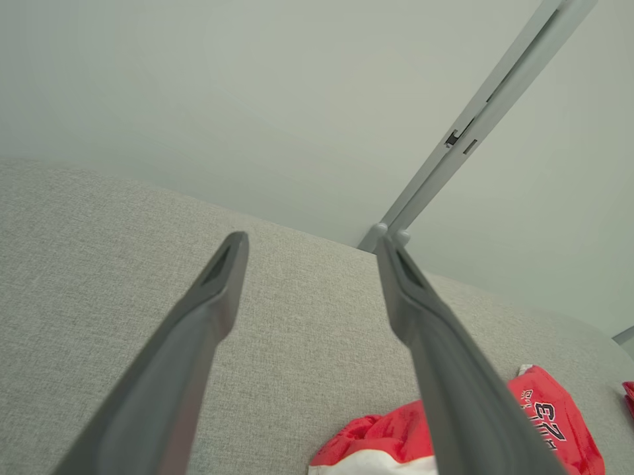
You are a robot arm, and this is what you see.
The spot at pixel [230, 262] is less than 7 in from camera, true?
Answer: Yes.
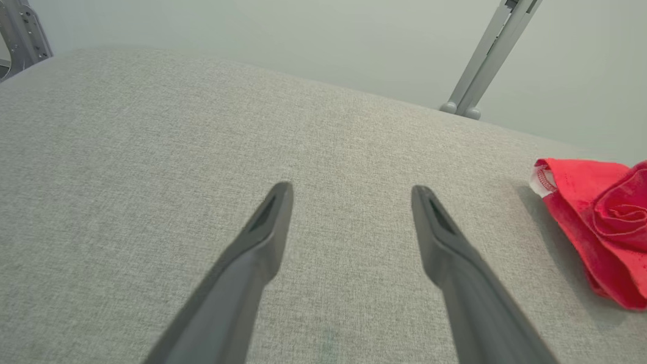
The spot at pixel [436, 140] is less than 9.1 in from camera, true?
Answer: No.
